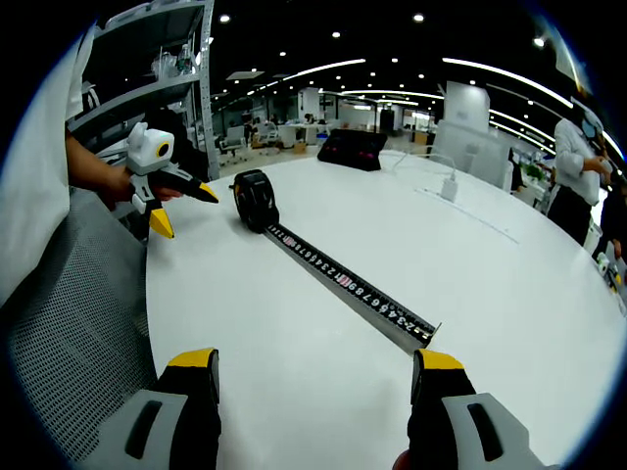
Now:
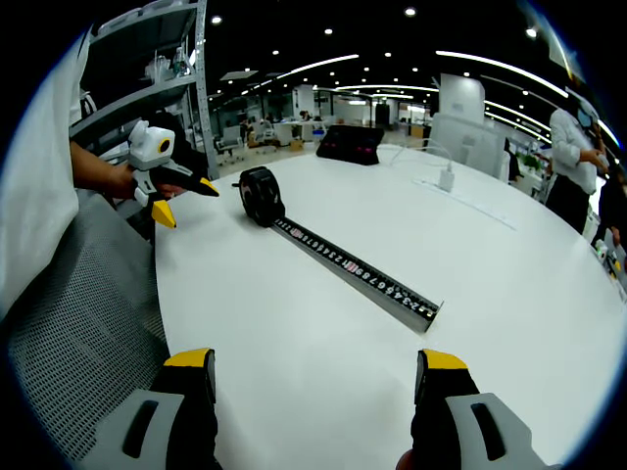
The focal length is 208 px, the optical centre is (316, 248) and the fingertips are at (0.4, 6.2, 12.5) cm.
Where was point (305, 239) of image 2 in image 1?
[297, 248]
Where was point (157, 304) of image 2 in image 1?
[144, 306]
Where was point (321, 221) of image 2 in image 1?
[317, 228]
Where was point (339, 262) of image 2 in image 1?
[332, 275]
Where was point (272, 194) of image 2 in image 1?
[266, 199]
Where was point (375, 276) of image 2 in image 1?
[369, 292]
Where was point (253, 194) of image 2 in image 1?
[246, 198]
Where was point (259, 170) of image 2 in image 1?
[254, 174]
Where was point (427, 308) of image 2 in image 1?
[423, 329]
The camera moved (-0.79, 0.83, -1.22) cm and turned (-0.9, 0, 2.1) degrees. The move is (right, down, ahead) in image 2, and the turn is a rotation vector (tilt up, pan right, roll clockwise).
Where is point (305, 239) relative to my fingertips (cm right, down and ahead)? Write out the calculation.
Match in image 1: (297, 248)
Lens distortion: small
Without the rotation = (297, 248) rotated by (0.9, 0, -2.1) degrees = (297, 245)
Shift in x = 297 - 305 = -8 px, too small to triangulate
Depth ≈ 27.1 cm
Right of the camera = (x - centre x) × depth / focal length = (305 - 316) × 27.1 / 208 = -1.4 cm
Down from the camera = (y - centre y) × depth / focal length = (239 - 248) × 27.1 / 208 = -1.2 cm
Offset = (right, down, depth) - fingertips = (-1.4, -1.2, 27.1) - (0.4, 6.2, 12.5) = (-1.8, -7.4, 14.6) cm
Between the fingers? no
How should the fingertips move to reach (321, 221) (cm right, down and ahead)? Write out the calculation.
Match in image 1: (317, 228)
Lens distortion: small
Without the rotation = (317, 228) rotated by (0.9, 0, -2.1) degrees = (316, 225)
Shift in x = 316 - 321 = -5 px, too small to triangulate
Depth ≈ 32.0 cm
Right of the camera = (x - centre x) × depth / focal length = (321 - 316) × 32.0 / 208 = 0.8 cm
Down from the camera = (y - centre y) × depth / focal length = (221 - 248) × 32.0 / 208 = -4.2 cm
Offset = (right, down, depth) - fingertips = (0.8, -4.2, 32.0) - (0.4, 6.2, 12.5) = (0.4, -10.4, 19.5) cm
Between the fingers? no
